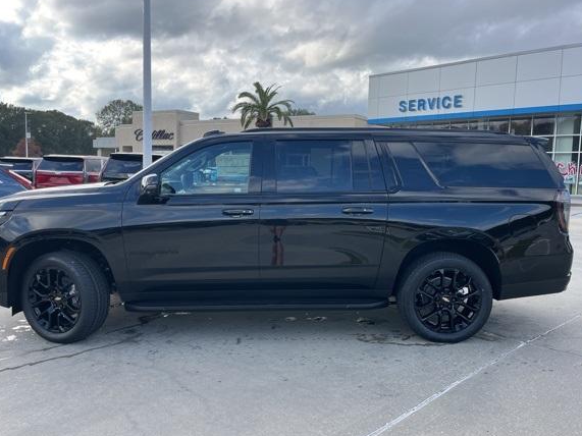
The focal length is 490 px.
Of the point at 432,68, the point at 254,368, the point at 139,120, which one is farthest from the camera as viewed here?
the point at 139,120

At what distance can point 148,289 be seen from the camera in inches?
173

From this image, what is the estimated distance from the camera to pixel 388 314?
5524 mm

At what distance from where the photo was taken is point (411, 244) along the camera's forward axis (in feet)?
14.6

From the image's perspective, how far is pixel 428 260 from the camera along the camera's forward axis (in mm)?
4535

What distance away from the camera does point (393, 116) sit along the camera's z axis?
32985mm

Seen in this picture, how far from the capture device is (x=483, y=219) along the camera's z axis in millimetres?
4477

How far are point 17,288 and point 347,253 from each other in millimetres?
3035

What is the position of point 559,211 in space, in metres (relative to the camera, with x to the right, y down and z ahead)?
(2.45, -0.06, 4.55)

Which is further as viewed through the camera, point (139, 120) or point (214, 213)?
point (139, 120)

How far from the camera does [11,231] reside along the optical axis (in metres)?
4.32

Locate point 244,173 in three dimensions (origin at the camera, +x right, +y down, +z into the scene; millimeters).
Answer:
(-422, -398, 4442)

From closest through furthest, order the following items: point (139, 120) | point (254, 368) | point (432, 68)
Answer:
point (254, 368), point (432, 68), point (139, 120)

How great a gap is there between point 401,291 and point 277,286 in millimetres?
1138

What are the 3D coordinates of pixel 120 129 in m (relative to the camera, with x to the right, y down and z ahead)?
(-21.14, -10.95, 61.27)

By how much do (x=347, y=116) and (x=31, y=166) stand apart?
3209 cm

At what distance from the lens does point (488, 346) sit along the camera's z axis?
14.9 feet

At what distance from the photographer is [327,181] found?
446 centimetres

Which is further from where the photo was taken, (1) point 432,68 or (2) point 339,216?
(1) point 432,68

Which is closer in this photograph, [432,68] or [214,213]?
[214,213]

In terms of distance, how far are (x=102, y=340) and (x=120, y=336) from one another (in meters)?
0.18

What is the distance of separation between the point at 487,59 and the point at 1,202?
1162 inches

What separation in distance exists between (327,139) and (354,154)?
280 mm
